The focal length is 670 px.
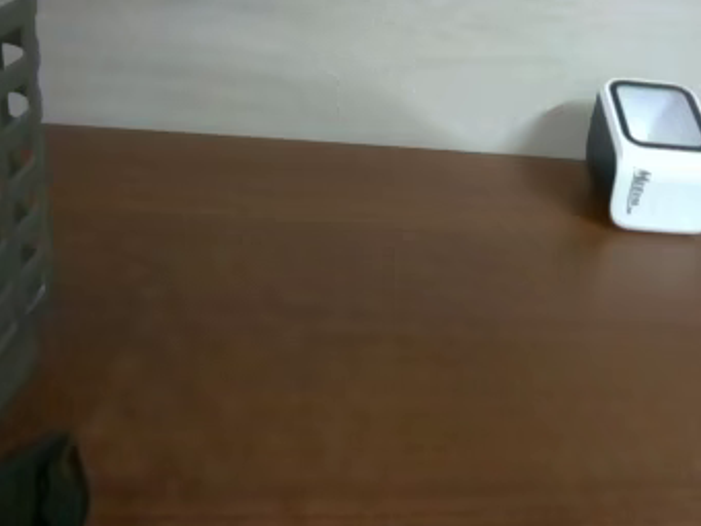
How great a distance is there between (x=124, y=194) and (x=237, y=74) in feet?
0.51

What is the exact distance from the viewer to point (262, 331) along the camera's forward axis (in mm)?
394

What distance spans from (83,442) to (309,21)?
39.1cm

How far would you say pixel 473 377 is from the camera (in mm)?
368

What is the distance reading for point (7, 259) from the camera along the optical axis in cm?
30.1

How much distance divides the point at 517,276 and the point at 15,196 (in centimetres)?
30.2

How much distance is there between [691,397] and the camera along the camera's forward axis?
0.36 m

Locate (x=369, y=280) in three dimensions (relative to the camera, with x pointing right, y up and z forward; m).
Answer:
(0.013, -0.011, 0.440)

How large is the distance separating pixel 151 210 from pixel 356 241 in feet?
0.50

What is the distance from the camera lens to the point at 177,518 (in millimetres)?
291

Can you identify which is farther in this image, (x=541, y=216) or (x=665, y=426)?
(x=541, y=216)

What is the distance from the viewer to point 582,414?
0.35 metres

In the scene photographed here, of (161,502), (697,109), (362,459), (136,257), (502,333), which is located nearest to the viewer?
(161,502)

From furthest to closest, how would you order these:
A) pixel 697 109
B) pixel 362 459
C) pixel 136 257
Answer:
1. pixel 697 109
2. pixel 136 257
3. pixel 362 459

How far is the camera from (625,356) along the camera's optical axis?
0.39 meters

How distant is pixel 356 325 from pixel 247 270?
0.293ft

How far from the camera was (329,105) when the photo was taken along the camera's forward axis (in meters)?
0.61

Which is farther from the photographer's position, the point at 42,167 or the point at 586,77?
the point at 586,77

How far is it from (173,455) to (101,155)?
33.5cm

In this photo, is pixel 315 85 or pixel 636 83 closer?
pixel 636 83

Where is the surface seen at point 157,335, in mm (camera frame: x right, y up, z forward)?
(-106, -40, 387)

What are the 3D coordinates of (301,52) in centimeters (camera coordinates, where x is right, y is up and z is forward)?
(-4.2, 18.6, 58.5)

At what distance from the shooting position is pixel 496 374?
0.37 meters
